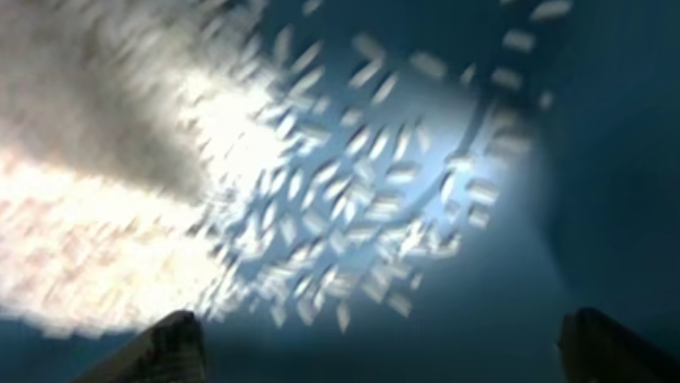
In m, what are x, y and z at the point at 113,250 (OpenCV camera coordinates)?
(-0.054, 0.014, 0.128)

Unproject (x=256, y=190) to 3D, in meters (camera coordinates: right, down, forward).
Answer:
(-0.018, 0.000, 0.116)

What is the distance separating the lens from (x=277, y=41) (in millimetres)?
95

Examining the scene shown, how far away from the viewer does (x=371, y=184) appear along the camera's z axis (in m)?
0.112

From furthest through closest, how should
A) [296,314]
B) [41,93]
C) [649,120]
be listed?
[296,314] > [41,93] > [649,120]

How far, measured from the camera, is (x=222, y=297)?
0.448 feet

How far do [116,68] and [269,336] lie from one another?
0.243 ft

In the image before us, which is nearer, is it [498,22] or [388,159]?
[498,22]

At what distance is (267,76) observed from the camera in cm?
9.9

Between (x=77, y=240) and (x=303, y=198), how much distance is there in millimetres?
56

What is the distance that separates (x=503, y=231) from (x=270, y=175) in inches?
2.05

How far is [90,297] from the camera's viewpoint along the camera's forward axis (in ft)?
0.451

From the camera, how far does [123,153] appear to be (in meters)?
0.113

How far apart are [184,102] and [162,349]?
4.7 centimetres

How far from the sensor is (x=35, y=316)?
0.461 feet

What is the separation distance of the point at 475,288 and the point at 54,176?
97 mm

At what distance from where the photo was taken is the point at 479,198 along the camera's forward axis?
0.356ft

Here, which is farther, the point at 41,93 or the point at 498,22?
the point at 41,93

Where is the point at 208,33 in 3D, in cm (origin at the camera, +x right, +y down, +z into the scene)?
(-2.4, -3.0, 9.6)

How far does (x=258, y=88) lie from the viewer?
101 mm

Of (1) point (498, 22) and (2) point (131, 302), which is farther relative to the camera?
(2) point (131, 302)

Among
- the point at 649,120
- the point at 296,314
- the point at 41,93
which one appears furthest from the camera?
the point at 296,314

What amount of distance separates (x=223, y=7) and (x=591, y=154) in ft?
0.239
